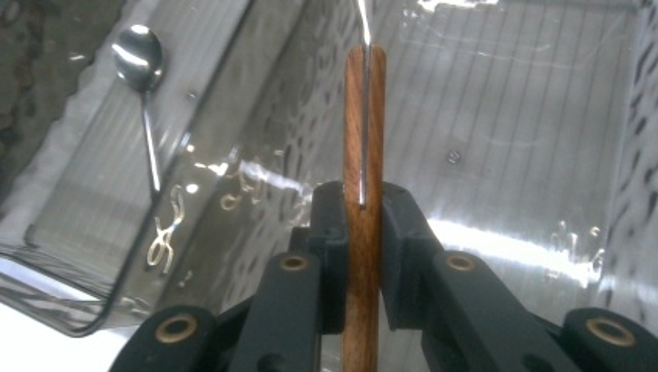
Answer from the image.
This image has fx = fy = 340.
how far away is the spot at pixel 228,228 from the camera in this shot
(Unit: m)
0.132 m

Okay, the spot at pixel 141,285 versus the spot at pixel 370,344: which one's closer to the camera?
the spot at pixel 370,344

Could you tell me how far apart the spot at pixel 421,309 and the spot at pixel 370,344 really are? (Unit: m)
0.020 m

Farther one, the spot at pixel 292,109 or the spot at pixel 421,309?
the spot at pixel 292,109

